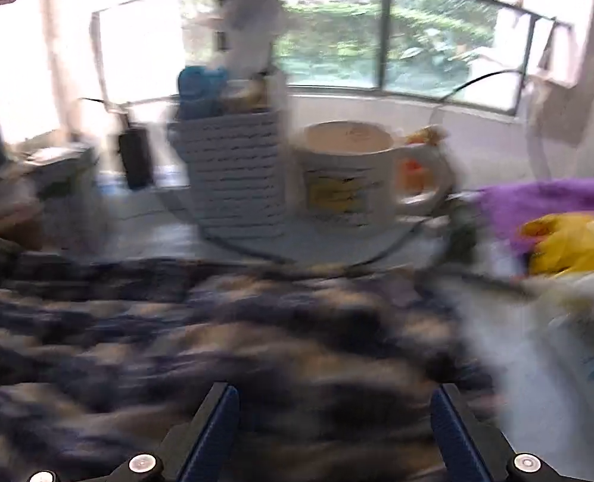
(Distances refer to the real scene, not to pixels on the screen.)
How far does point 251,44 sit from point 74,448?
1.117 feet

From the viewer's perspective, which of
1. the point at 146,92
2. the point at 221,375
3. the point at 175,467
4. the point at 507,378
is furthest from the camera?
the point at 146,92

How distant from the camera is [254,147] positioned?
0.926 ft

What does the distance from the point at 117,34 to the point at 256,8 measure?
6.100 ft

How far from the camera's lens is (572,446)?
0.468 feet

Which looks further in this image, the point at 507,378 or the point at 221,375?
the point at 507,378

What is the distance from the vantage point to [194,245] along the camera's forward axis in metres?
0.325

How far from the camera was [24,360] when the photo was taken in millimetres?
195

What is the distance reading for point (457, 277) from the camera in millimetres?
269

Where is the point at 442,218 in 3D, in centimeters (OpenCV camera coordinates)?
(12.2, -2.1, 29.3)

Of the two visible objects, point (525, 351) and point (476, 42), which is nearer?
point (525, 351)

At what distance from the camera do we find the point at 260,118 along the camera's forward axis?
10.55 inches

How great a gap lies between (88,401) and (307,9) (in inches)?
74.37

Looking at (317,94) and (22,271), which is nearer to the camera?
(22,271)

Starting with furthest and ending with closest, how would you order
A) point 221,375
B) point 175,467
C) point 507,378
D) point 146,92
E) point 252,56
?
point 146,92 > point 252,56 > point 507,378 > point 221,375 > point 175,467

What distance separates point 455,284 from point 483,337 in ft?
0.178

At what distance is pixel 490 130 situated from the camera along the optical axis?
5.616 feet

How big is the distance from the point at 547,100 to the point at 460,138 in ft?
1.775

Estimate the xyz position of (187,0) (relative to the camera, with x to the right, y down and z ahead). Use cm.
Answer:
(-57.9, -124.2, 152.1)

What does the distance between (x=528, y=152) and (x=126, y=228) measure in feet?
6.613

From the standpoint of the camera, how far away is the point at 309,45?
5.583 feet

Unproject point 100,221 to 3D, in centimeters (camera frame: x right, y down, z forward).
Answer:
(-19.5, -2.6, 32.8)

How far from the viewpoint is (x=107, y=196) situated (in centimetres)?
37.0
